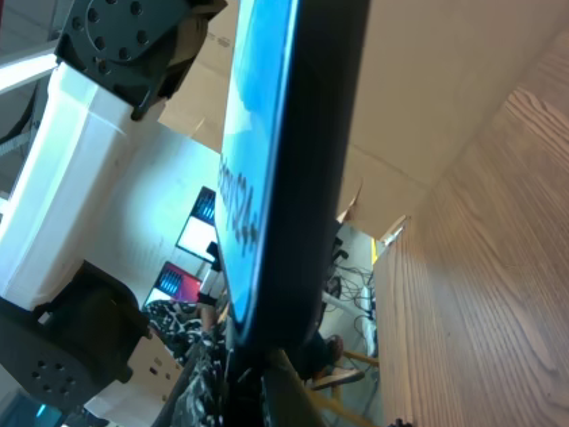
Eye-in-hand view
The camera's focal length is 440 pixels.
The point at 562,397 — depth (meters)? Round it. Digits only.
0.39
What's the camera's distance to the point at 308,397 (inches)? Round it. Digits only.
3
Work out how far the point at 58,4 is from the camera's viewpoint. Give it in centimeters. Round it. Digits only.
331
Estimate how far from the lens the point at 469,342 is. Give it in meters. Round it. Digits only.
0.53
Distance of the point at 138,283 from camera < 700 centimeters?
yep
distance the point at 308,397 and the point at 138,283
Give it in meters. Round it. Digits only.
4.27
